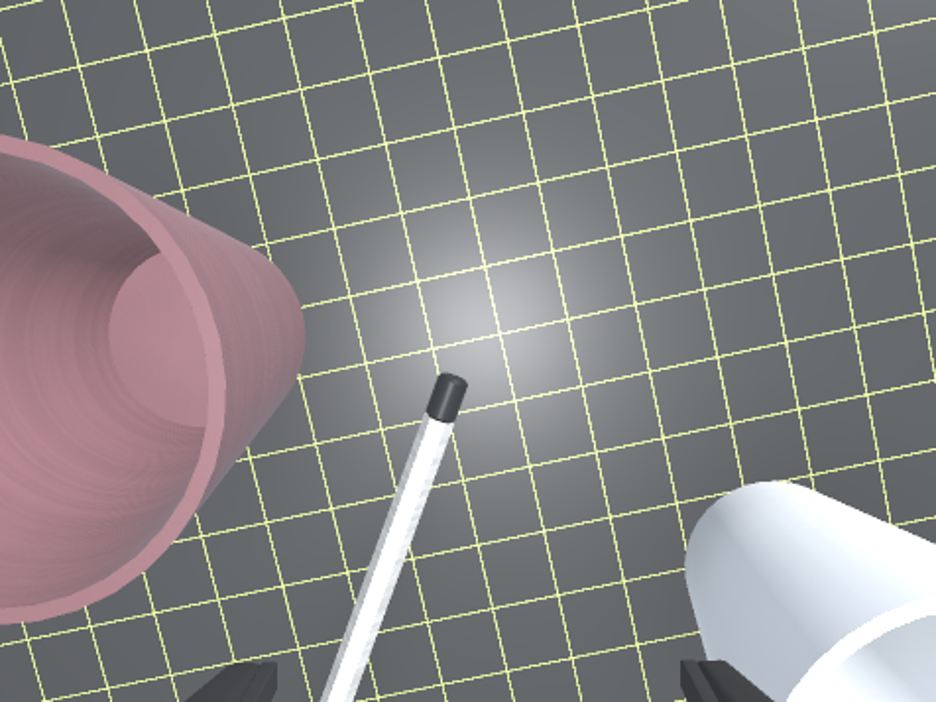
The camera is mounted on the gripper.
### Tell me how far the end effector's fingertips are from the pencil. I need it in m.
0.102 metres

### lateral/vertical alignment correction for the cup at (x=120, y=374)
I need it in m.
left by 0.109 metres; up by 0.034 metres

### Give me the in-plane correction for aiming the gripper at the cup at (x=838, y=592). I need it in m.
right by 0.067 metres; up by 0.004 metres

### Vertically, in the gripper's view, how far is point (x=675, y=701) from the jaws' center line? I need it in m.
down by 0.070 metres

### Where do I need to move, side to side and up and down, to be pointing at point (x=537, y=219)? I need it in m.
right by 0.017 metres; up by 0.081 metres

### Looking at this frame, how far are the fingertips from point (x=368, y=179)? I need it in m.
0.144 metres

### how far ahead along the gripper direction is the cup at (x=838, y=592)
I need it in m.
0.018 metres

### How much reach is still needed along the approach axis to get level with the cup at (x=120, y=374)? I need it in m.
0.105 metres

